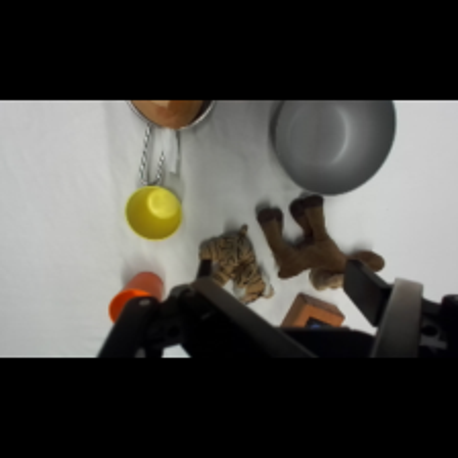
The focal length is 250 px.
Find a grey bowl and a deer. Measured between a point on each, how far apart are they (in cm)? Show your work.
Grey bowl: pixel (332, 144), depth ≈ 41.7 cm
Deer: pixel (311, 246), depth ≈ 43.2 cm
Offset in the image plane ≈ 17.6 cm
Depth offset = 43.2 - 41.7 = 1.5 cm
Distance = √(offset in the image plane² + depth offset²) = √(17.6² + 1.5²) = 17.7 cm
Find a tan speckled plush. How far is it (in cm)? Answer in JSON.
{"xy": [238, 264], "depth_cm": 41.5}
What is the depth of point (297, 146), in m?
0.414
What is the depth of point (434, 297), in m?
0.531
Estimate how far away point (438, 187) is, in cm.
45.9
